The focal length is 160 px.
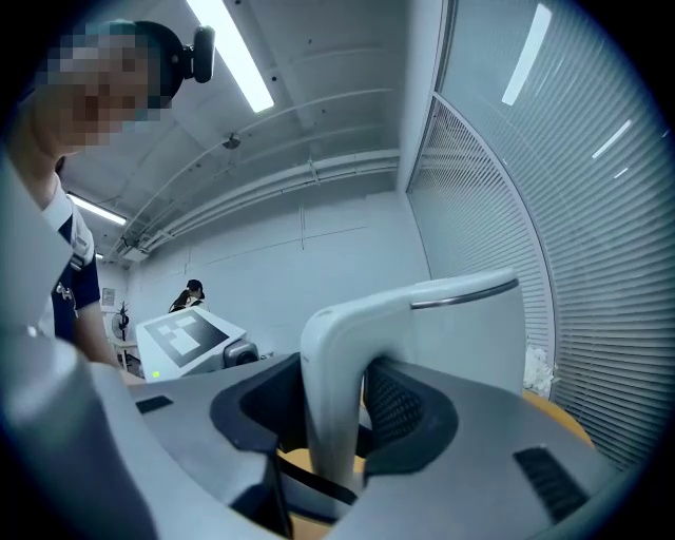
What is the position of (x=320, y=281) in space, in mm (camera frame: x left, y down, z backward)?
(212, 116, -1871)

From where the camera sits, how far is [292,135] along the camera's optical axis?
1823 millimetres

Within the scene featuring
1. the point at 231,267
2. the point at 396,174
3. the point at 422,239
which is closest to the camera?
the point at 422,239

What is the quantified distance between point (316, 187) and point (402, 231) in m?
1.355

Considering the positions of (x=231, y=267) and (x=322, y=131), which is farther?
(x=231, y=267)

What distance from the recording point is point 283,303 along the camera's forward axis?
6.154 ft

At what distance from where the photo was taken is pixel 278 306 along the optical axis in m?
1.875

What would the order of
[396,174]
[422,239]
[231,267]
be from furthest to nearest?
1. [231,267]
2. [396,174]
3. [422,239]

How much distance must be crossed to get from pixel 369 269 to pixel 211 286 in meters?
2.330

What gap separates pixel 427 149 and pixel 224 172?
2577 millimetres

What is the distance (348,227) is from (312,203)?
0.645 meters

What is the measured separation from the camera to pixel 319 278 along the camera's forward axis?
1878 mm

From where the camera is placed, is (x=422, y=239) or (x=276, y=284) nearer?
(x=422, y=239)

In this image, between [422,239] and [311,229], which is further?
[311,229]

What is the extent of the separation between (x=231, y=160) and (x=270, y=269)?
69.89 inches

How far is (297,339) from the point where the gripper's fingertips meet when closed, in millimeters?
1876

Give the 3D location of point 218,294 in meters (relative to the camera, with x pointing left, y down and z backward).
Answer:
(1.755, 0.346, -2.020)

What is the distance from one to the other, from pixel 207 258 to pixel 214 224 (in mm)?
623

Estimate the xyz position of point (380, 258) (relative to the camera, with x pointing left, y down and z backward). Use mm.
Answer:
(-492, -145, -1818)

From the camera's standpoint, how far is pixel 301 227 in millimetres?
2056

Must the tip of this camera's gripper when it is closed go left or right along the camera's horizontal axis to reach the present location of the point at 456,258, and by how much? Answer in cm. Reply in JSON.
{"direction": "right", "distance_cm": 87.2}

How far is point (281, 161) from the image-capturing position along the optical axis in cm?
206.3

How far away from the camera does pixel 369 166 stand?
170.0 centimetres

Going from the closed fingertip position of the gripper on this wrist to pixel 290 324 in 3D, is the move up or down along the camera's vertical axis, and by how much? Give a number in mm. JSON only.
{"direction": "down", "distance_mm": 581}

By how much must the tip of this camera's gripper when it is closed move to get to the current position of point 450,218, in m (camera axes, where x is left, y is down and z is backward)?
(-0.832, -0.437, -0.887)

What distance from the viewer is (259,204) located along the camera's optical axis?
2.219 metres

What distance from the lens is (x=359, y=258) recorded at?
185.8 centimetres
